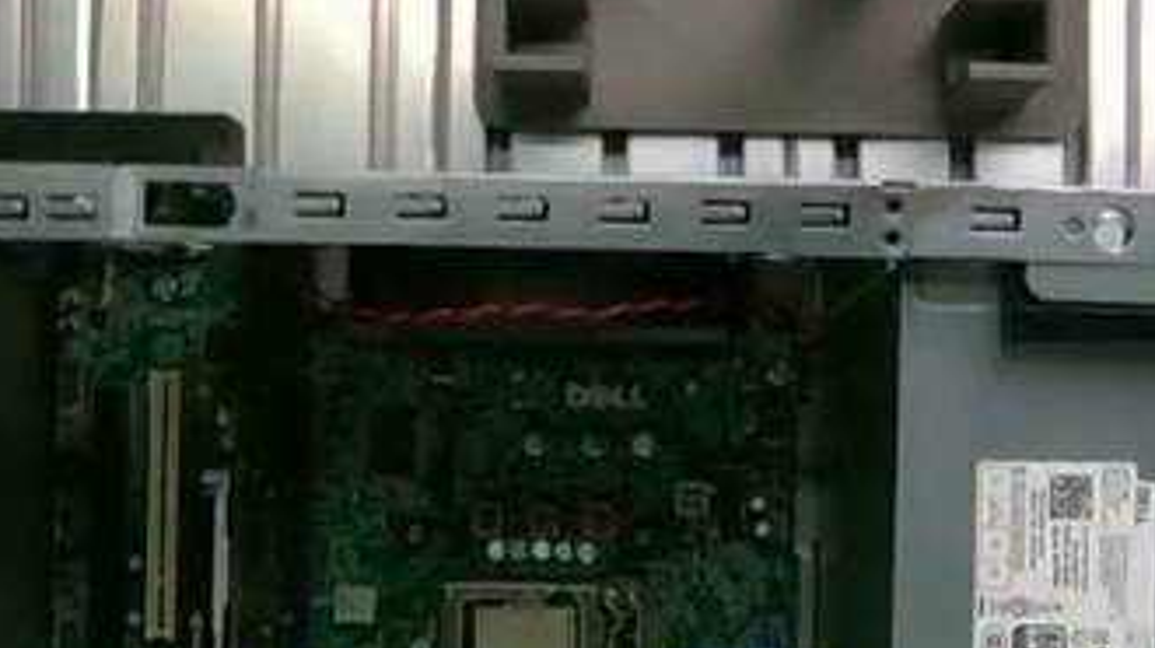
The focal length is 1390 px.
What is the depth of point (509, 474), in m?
0.45
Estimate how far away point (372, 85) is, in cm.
46.8
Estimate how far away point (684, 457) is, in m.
0.46
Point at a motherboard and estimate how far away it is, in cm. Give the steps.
Pixel: (390, 555)
Edges: (53, 616), (794, 636)
Size in pixels = √((794 - 53)² + (636 - 616)²) = 741 px
True size ≈ 24.3 cm
Depth = focal length × true size / size in pixels = 1390 × 24.3 / 741 = 45.6 cm
